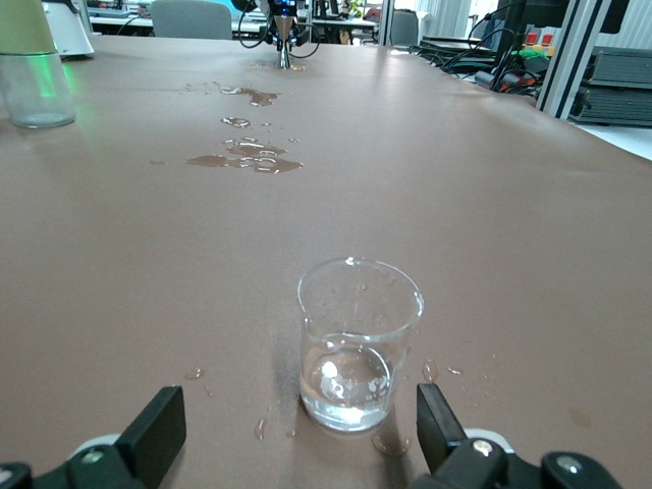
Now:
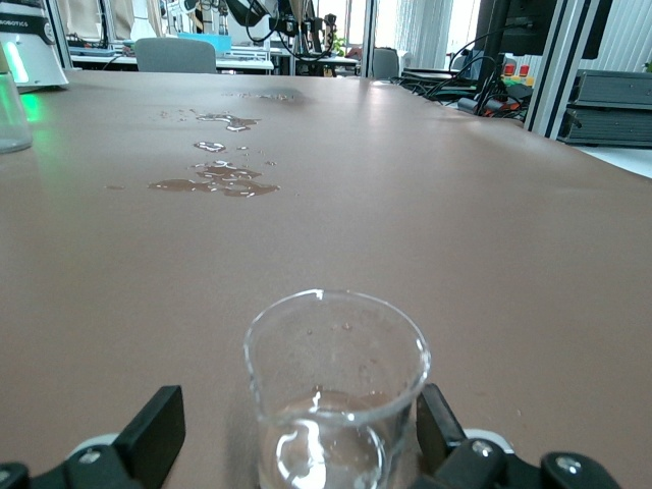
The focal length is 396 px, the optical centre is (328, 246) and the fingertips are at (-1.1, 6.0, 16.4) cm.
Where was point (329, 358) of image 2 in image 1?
[349, 310]
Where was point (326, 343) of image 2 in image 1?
[346, 300]
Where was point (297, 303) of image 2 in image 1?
[324, 267]
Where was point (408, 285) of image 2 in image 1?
[414, 255]
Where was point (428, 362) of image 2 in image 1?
[421, 305]
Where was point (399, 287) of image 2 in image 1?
[408, 260]
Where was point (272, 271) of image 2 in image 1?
[299, 242]
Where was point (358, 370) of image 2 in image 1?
[371, 320]
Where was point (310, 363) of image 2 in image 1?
[334, 314]
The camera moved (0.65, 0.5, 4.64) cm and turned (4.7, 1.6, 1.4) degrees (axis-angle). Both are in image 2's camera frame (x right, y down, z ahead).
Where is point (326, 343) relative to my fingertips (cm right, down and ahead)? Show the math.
In image 1: (346, 300)
Lens distortion: small
Corrected for the turn = (346, 300) rotated by (-4.7, -1.6, -1.4) degrees = (337, 333)
Disparity in x = 337 - 326 = 11 px
Pixels from centre = 337 - 328 = 9 px
Depth = (focal length * move right - pixels from centre * move ahead) / disparity = (396 * 0.65 - 9 * 4.64) / 11 = (257.4 - 41.76) / 11 = 215.64 / 11 = 19.6 cm
Right of the camera = (x - centre x) * depth / focal length = (326 - 328) * 19.6 / 396 = -0.1 cm
Down from the camera = (y - centre y) * depth / focal length = (343 - 246) * 19.6 / 396 = 4.8 cm
From the fingertips = (right, down, depth) - fingertips = (-0.1, 4.8, 19.6) - (-1.1, 6.0, 16.4) = (1.0, -1.2, 3.2) cm
Would closing now pinch that exact spot? no
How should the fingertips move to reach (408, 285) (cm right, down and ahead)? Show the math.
In image 1: (414, 255)
Lens distortion: small
Corrected for the turn = (414, 255) rotated by (-4.7, -1.6, -1.4) degrees = (403, 286)
Disparity in x = 403 - 408 = -5 px, too small to triangulate
Depth by eye: about 25.0 cm
Right of the camera = (x - centre x) * depth / focal length = (408 - 328) * 25.0 / 396 = 5.1 cm
Down from the camera = (y - centre y) * depth / focal length = (285 - 246) * 25.0 / 396 = 2.5 cm
From the fingertips = (right, down, depth) - fingertips = (5.1, 2.5, 25.0) - (-1.1, 6.0, 16.4) = (6.2, -3.5, 8.6) cm
Would closing now pinch that exact spot? no
